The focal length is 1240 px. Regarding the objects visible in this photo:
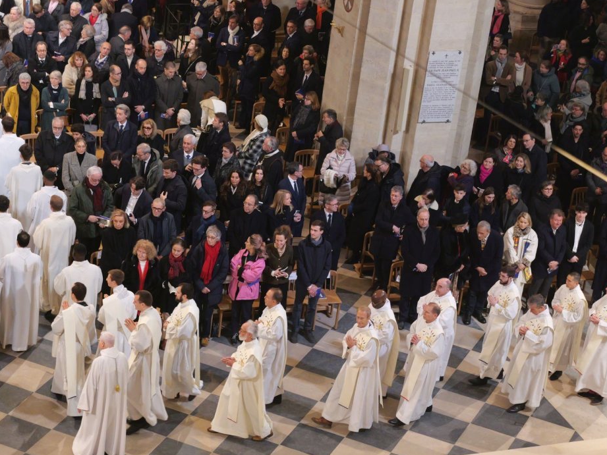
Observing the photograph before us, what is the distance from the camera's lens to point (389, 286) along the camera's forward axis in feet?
51.6

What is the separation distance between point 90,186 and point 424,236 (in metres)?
4.08

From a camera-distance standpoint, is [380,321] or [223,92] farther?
[223,92]

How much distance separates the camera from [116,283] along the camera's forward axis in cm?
1292

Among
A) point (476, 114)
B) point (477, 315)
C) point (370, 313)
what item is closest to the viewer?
point (370, 313)

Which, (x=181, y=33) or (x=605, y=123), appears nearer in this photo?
(x=605, y=123)

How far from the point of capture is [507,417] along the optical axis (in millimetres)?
13944

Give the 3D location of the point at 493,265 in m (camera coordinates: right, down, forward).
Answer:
(2.35, 0.47, 15.30)

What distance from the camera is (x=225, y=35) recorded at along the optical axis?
1986cm

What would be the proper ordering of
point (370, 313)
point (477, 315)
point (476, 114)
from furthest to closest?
point (476, 114)
point (477, 315)
point (370, 313)

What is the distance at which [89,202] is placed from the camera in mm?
14914

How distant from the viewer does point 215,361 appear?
46.9 ft

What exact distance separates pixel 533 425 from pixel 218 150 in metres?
5.64

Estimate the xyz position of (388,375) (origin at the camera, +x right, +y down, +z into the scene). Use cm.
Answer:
(95, 166, 1389)

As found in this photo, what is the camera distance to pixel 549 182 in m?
15.8

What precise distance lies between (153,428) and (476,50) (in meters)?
7.26

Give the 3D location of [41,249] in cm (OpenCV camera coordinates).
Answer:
(-308, 26, 1460)

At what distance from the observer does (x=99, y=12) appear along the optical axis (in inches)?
766

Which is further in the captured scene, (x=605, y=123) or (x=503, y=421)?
(x=605, y=123)

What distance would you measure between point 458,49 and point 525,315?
182 inches

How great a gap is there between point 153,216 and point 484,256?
4.07m

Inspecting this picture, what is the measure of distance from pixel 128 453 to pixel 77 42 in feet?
26.9

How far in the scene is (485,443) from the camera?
13415mm
